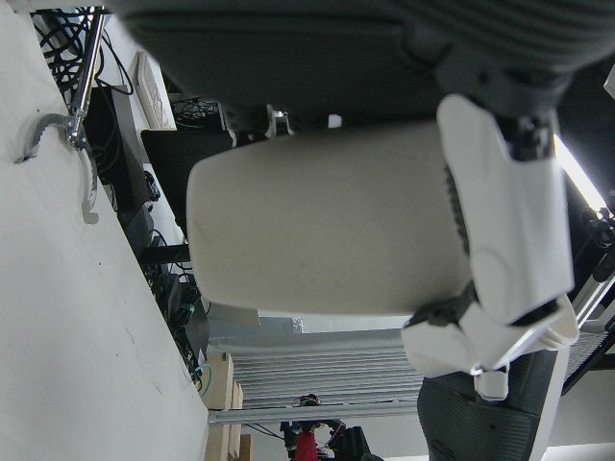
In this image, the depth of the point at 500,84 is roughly 2.8 in.
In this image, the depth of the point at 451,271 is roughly 4.4 in.
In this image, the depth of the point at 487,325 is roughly 3.7 in.
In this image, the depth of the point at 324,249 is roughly 4.5 in.
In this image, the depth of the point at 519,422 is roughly 10.4 in.
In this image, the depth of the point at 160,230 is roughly 46.0 in.
